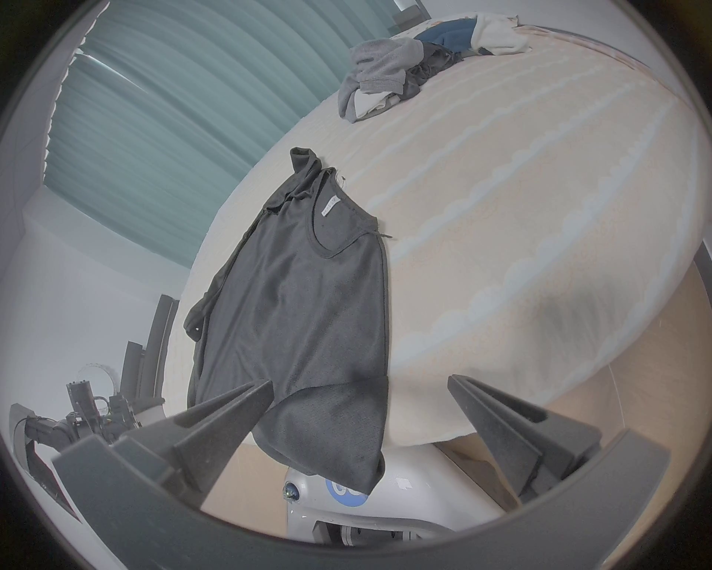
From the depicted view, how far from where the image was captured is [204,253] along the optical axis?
820 millimetres

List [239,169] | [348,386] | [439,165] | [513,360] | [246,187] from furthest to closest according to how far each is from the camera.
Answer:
1. [239,169]
2. [246,187]
3. [439,165]
4. [348,386]
5. [513,360]

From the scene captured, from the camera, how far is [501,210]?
11.7 centimetres

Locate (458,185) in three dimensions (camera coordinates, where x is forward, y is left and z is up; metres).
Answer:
(0.147, -0.093, 0.089)

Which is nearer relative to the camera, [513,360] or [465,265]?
[513,360]

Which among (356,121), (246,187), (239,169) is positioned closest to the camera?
(356,121)

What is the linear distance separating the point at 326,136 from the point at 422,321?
508 millimetres

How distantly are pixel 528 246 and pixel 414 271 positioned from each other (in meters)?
0.08

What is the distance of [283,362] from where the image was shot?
7.04 inches

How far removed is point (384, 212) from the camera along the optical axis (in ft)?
0.61

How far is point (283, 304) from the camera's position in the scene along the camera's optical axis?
221 millimetres

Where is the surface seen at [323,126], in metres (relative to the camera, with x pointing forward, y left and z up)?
(0.487, 0.098, 0.490)

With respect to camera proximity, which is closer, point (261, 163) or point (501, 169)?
point (501, 169)

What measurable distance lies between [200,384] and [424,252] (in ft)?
1.46

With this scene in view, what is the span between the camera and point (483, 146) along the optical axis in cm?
14.5

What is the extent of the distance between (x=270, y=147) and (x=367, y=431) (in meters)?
1.80

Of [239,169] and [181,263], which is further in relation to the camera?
[181,263]

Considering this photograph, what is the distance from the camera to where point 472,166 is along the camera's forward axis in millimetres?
145

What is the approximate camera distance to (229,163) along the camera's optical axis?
4.146 ft

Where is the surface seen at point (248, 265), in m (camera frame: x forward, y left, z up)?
(0.339, 0.205, 0.039)

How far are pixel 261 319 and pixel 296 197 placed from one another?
0.680ft

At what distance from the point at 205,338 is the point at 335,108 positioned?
81.6 cm

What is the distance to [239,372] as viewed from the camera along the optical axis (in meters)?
0.22
